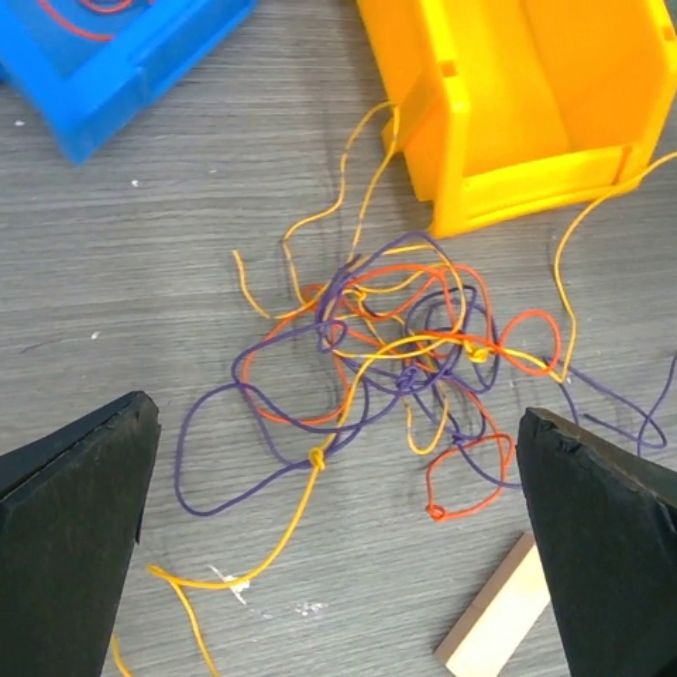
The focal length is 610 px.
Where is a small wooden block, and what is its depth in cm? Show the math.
Pixel: (491, 628)
Edges: (478, 593), (528, 630)
Size in pixels = sqrt((528 - 478)**2 + (630 - 593)**2) = 62 px
Real size ~ 2.8 cm
Depth = focal length * real size / size in pixels = 610 * 2.8 / 62 = 27.5 cm
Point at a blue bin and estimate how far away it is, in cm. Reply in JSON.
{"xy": [88, 81], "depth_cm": 22.5}
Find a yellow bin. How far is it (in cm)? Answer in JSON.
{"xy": [533, 83], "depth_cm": 33.9}
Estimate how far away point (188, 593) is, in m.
0.268
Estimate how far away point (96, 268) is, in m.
0.273
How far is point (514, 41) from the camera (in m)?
0.340
